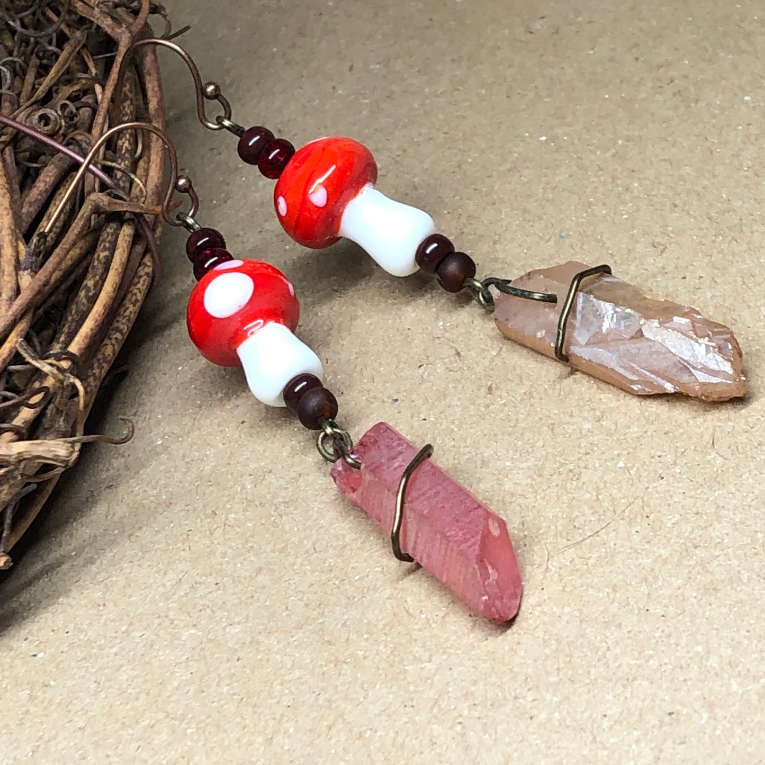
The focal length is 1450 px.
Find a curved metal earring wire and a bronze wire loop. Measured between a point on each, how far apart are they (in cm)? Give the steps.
Curved metal earring wire: pixel (172, 170), depth: about 16.3 cm
Bronze wire loop: pixel (541, 297), depth: about 15.4 cm
Offset in the image plane: about 4.3 cm
Depth offset = 16.3 - 15.4 = 0.9 cm
Straight-line distance = sqrt(offset in the image plane^2 + depth offset^2) = sqrt(4.3^2 + 0.9^2) = 4.4 cm
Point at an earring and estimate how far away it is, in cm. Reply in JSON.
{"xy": [522, 305], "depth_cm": 15.6}
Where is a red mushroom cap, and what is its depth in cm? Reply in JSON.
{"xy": [321, 188], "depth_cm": 15.9}
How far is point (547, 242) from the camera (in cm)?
16.6
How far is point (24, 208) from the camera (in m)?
0.155
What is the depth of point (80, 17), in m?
0.167
